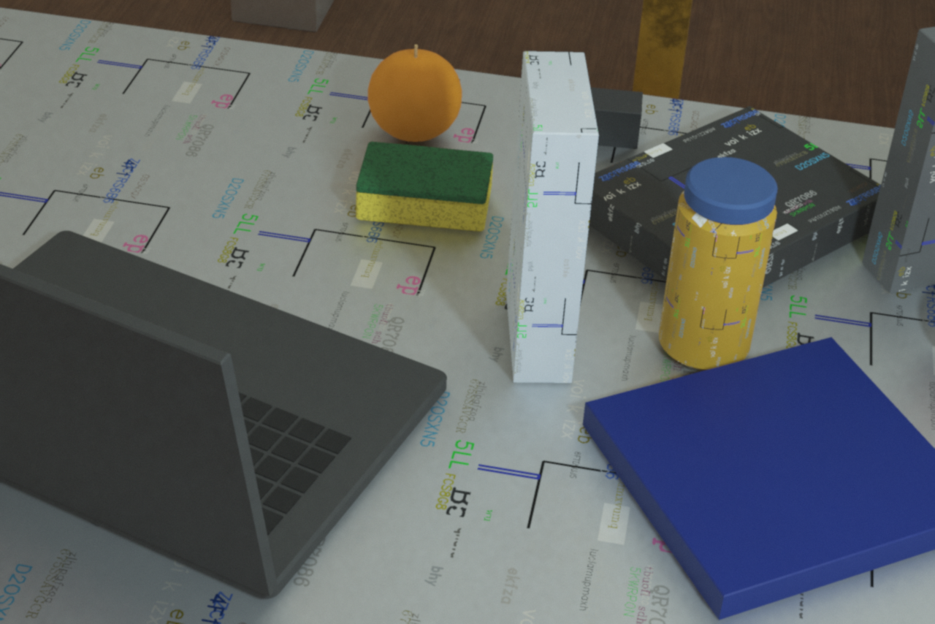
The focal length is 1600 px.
How far from the camera would you say the box at (772, 473) is (inches)? Answer in a sentence.

That's 37 in.

distance camera the laptop at (174, 412)
Give it in inches. Tell me briefly.

Approximately 31 in.

Depth ordering question: pixel (746, 153) in front of pixel (743, 277) relative to the camera? Reply YES or NO.

NO.

Looking at this photo, what's the depth of the block at (617, 117) (inches)? Tell me briefly.

49 in or so.

